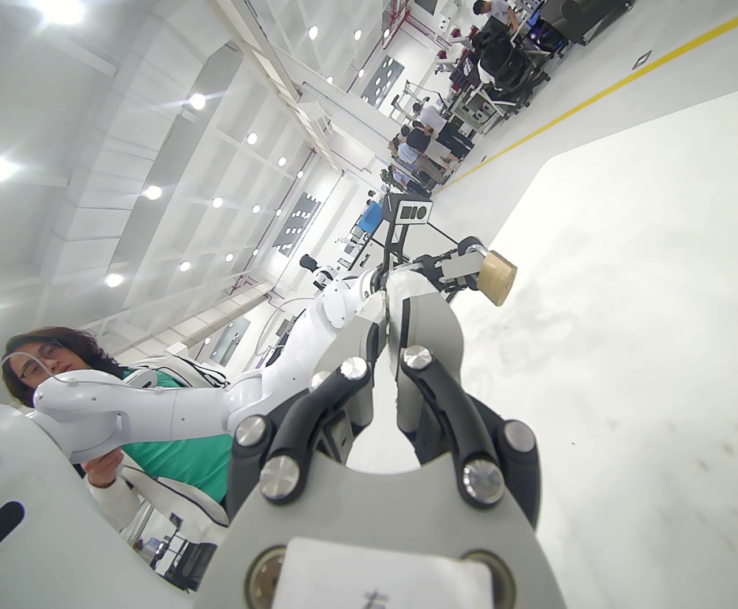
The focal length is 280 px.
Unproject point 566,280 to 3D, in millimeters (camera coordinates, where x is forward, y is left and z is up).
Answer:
(337, -241, 11)

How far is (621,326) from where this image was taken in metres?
0.241

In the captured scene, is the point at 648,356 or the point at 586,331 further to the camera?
the point at 586,331

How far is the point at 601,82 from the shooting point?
2.039m

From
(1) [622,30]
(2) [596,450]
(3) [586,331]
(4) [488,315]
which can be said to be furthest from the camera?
(1) [622,30]

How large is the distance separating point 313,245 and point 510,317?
5.704 m

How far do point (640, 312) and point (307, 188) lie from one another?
609.5cm

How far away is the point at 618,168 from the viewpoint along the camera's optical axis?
0.356 m

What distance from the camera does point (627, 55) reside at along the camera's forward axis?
188.1 centimetres

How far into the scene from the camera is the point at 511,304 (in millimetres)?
415

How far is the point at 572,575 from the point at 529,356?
20.3 cm

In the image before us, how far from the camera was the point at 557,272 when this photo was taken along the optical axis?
36.0 cm

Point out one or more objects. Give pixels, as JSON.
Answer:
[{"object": "padlock", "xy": [498, 277]}]

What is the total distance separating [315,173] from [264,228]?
1.559m

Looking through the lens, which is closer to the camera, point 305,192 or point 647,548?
point 647,548

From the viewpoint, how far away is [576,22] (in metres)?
2.583

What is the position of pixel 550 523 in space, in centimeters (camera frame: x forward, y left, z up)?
(20.1, -14.0, -18.4)

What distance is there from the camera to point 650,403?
188mm
